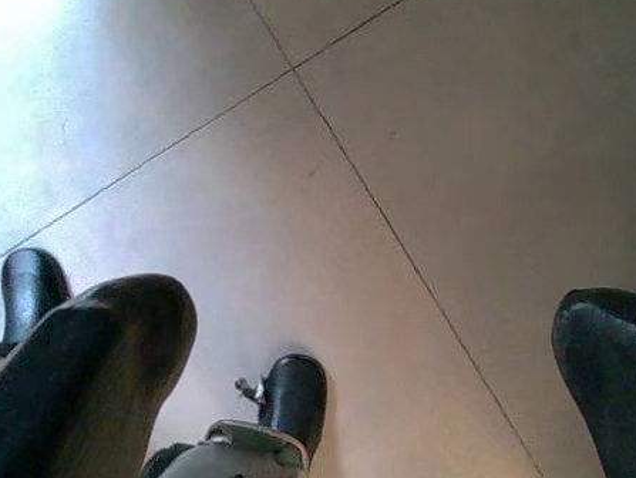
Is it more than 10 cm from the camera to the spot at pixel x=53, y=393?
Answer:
No.
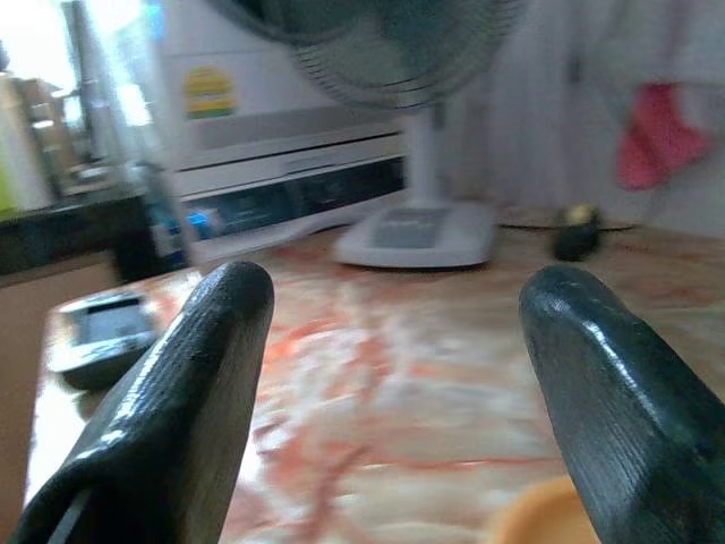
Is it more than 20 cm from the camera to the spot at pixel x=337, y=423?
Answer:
Yes.
